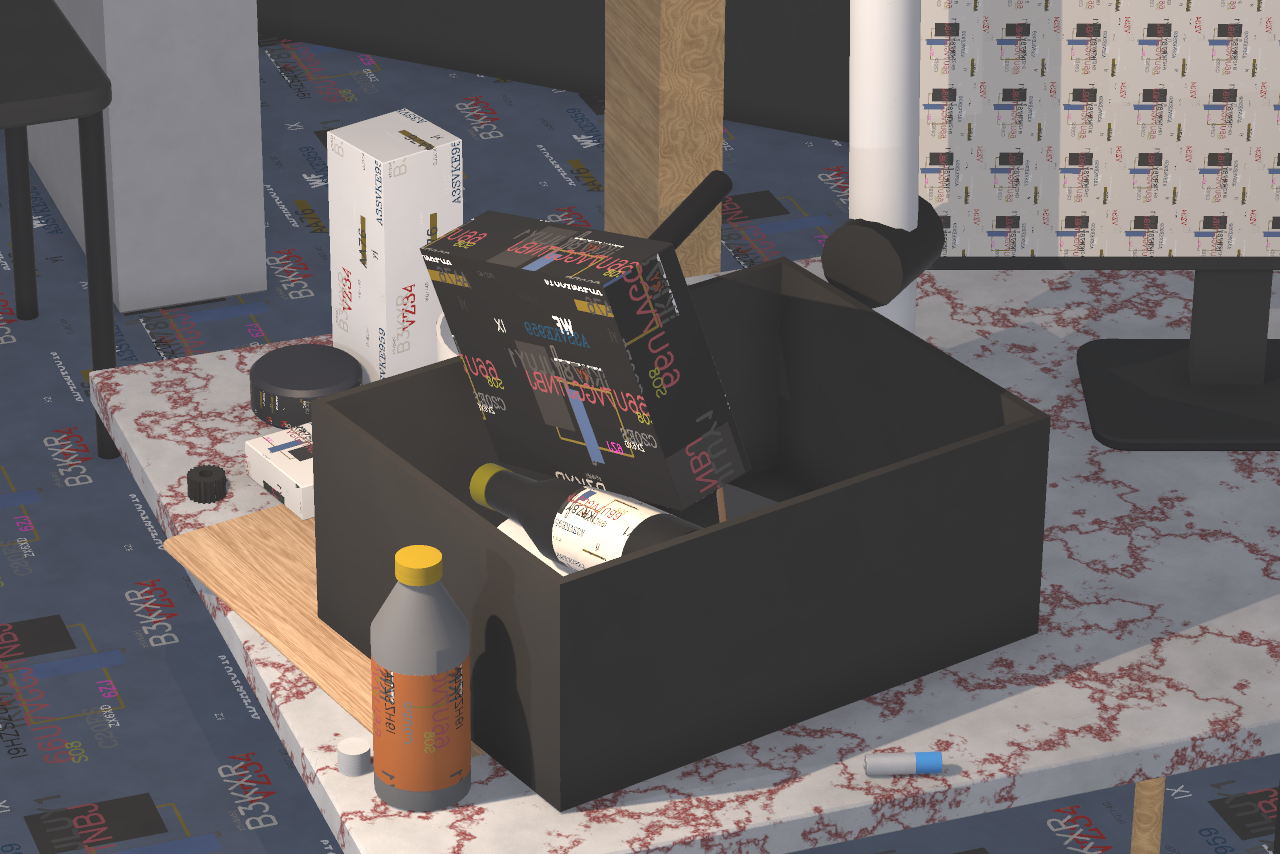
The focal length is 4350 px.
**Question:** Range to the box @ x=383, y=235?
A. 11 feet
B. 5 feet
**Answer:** A

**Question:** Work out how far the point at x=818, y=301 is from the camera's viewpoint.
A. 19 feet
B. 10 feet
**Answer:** B

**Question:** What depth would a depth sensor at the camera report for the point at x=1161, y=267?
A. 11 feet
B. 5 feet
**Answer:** A

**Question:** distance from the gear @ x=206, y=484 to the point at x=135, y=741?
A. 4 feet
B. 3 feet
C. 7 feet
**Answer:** A

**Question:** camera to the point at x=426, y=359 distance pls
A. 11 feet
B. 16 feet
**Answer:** A

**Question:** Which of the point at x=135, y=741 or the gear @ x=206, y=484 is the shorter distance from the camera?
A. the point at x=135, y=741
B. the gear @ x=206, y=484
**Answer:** B

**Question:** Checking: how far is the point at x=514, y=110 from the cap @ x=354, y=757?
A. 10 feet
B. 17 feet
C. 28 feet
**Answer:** A

